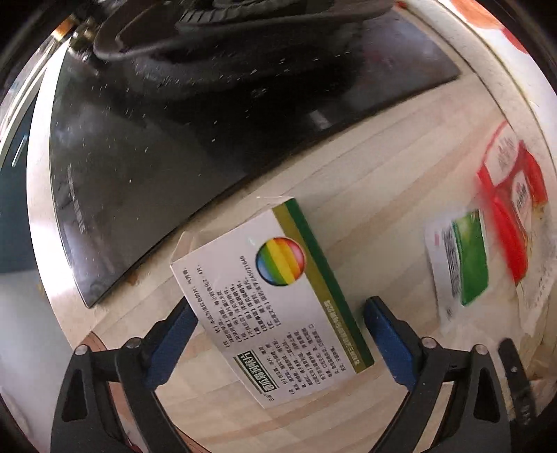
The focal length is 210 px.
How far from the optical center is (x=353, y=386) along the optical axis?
10.0cm

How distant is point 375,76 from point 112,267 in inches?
7.99

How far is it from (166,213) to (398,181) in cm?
12.4

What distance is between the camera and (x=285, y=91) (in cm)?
9.9

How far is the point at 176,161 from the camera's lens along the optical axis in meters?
0.10

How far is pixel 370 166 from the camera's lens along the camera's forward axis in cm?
9.8

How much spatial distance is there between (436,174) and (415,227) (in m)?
0.04

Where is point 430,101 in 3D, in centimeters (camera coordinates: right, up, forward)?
(10.8, 9.3, 9.7)

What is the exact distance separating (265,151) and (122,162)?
0.09m

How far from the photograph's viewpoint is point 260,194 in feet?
0.34

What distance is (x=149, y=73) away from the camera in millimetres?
101

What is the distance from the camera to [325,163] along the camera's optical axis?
0.10 m

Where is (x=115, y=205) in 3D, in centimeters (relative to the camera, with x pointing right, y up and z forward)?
(-9.8, 1.8, 10.3)

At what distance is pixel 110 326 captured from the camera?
0.353ft

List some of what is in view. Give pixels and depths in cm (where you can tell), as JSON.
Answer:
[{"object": "green-and-white sachet", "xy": [462, 261]}, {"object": "black glass cooktop", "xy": [166, 138]}, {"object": "white medicine box", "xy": [274, 302]}, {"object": "light wooden counter", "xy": [375, 215], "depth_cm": 9.8}, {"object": "dark pan", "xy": [226, 30]}, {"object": "red-and-white wrapper", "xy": [511, 202]}]
